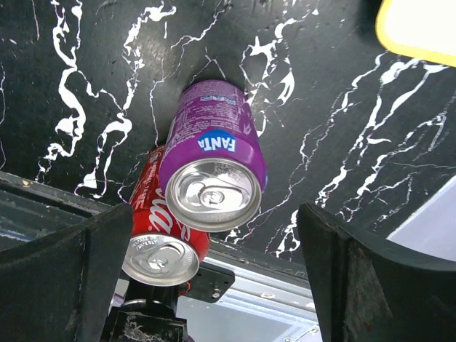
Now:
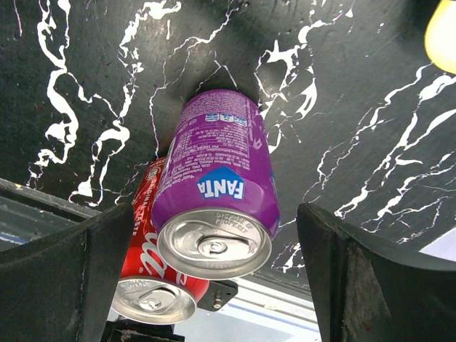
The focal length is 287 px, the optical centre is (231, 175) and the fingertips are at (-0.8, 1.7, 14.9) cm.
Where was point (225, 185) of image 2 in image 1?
[220, 141]
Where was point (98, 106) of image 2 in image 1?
[104, 100]
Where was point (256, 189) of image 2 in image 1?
[246, 145]
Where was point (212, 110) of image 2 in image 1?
[205, 93]
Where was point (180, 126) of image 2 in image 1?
[178, 110]
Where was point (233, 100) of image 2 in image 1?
[222, 86]
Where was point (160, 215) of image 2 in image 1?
[167, 171]
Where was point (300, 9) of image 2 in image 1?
[274, 9]
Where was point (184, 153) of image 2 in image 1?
[184, 123]
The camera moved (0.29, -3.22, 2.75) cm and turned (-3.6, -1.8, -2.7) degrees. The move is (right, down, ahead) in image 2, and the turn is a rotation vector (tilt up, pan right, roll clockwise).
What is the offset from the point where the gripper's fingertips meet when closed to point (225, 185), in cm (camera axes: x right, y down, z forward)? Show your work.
In image 1: (220, 141)
Lens distortion: small
With the camera's turn undone = (220, 141) rotated by (3.6, 1.8, 2.7) degrees = (231, 122)
Disparity in y = 122 - 185 = -63 px
Pixels from centre = 122 - 175 = -53 px
Depth = (focal length · move down - pixels from centre · move ahead) / disparity = (287 · (-3.22) - (-53) · 2.75) / (-63) = (-924.14 - (-145.75)) / (-63) = -778.39 / (-63) = 12.4 cm
Right of the camera = (x - centre x) · depth / focal length = (225 - 231) · 12.4 / 287 = -0.3 cm
Down from the camera = (y - centre y) · depth / focal length = (185 - 175) · 12.4 / 287 = 0.4 cm
From the fingertips = (right, down, depth) - fingertips = (-0.3, 0.4, 12.4) - (-0.8, 1.7, 14.9) = (0.5, -1.3, -2.5) cm
Is that point where the fingertips would close? no
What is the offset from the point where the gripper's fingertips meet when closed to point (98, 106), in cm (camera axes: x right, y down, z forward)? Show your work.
In image 1: (104, 100)
Lens distortion: small
With the camera's turn undone = (104, 100) rotated by (3.6, 1.8, 2.7) degrees = (116, 76)
Disparity in y = 76 - 106 = -30 px
Pixels from centre = 76 - 175 = -99 px
Depth = (focal length · move down - pixels from centre · move ahead) / disparity = (287 · (-3.22) - (-99) · 2.75) / (-30) = (-924.14 - (-272.25)) / (-30) = -651.89 / (-30) = 21.7 cm
Right of the camera = (x - centre x) · depth / focal length = (98 - 231) · 21.7 / 287 = -10.1 cm
Down from the camera = (y - centre y) · depth / focal length = (106 - 175) · 21.7 / 287 = -5.2 cm
From the fingertips = (right, down, depth) - fingertips = (-10.1, -5.2, 21.7) - (-0.8, 1.7, 14.9) = (-9.3, -6.9, 6.8) cm
Is that point where the fingertips would close? no
